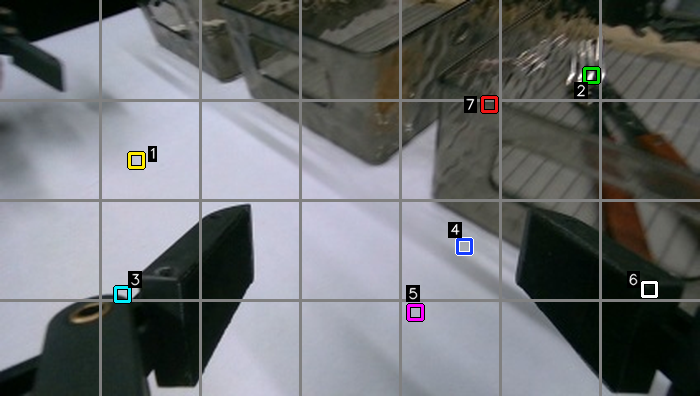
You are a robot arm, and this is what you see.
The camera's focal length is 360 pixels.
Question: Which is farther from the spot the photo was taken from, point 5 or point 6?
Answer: Point 5

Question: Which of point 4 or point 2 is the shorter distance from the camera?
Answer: Point 4

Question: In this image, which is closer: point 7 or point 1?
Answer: Point 7

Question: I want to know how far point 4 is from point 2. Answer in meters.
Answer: 0.200 metres

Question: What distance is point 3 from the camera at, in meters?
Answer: 0.188 metres

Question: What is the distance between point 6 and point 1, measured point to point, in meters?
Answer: 0.295 metres

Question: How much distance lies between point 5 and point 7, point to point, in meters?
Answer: 0.097 metres

